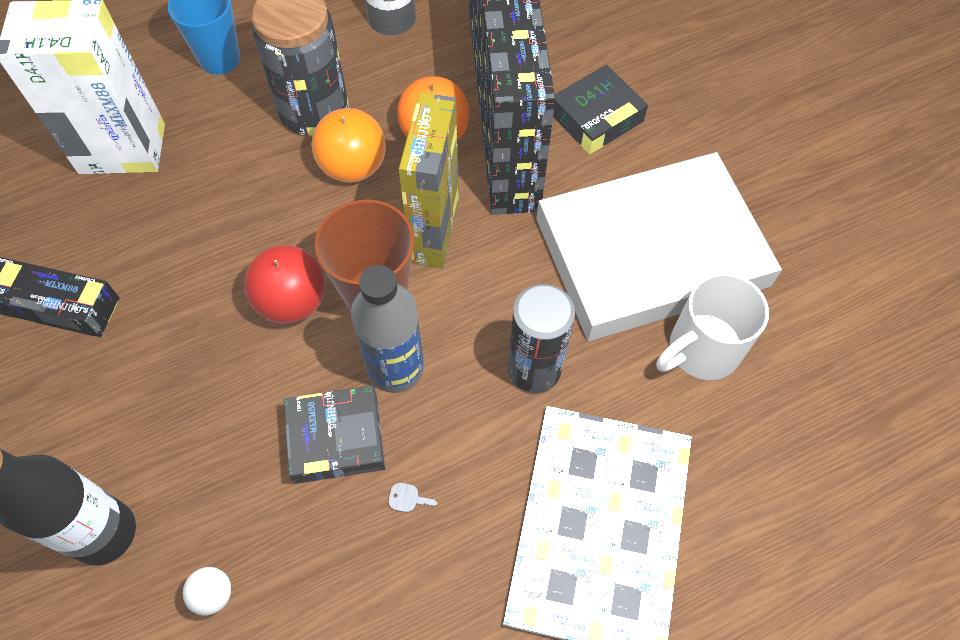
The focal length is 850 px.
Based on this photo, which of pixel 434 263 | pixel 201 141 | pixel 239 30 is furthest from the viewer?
pixel 239 30

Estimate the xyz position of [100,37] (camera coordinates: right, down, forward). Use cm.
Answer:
(-35.9, -26.8, 80.7)

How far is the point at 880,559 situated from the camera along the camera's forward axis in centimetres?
76.9

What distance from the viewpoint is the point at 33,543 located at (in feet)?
2.529

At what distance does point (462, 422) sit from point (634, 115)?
404mm

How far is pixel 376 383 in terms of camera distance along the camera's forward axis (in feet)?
2.720

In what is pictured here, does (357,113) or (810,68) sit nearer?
(357,113)

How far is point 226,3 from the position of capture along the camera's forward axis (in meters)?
0.969

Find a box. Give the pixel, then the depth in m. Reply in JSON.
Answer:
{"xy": [333, 434], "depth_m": 0.789}

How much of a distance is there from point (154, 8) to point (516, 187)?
0.538 m

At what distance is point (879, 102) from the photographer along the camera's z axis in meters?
1.002

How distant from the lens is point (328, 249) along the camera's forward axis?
81.9 centimetres

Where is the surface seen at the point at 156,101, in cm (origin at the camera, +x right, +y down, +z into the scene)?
(-37.8, -25.5, 99.6)

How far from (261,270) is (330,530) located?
25.3cm

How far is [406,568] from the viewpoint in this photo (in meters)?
0.763

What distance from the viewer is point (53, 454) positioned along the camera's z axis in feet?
2.649

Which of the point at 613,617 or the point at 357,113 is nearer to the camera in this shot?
the point at 613,617

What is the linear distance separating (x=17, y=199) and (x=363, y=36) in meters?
0.437
